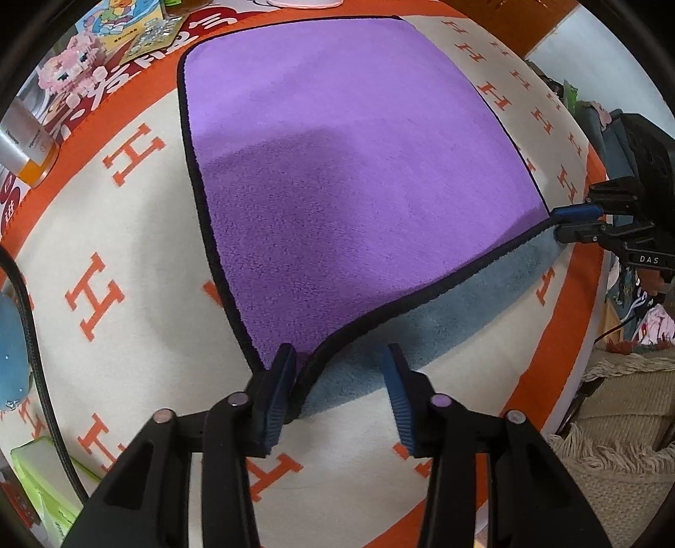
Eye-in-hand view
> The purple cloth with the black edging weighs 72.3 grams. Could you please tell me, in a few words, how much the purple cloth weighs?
72.3 grams
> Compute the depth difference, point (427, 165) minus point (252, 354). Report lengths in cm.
3.7
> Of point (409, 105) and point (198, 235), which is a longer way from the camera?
point (409, 105)
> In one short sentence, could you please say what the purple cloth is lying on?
It is lying on an off-white cloth with orange H-shaped markings and an orange border.
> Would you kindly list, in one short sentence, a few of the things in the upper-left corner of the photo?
There is a small pink figure, a whitish can-like container with an orange band, and a colourful illustrated item.
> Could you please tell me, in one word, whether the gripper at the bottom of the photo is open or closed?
Open
